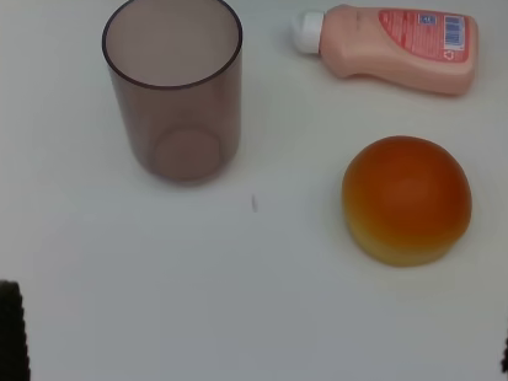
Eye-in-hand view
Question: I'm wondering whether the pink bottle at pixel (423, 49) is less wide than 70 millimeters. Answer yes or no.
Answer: Yes.

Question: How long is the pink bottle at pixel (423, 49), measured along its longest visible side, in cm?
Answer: Roughly 11.2 centimeters at its longest.

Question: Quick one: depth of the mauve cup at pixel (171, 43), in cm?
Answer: 39.0 centimeters from the camera.

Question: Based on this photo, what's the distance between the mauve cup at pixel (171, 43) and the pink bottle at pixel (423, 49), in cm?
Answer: Best guess: 15.6 centimeters.

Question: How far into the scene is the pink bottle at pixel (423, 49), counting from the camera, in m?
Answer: It's about 0.447 meters away.

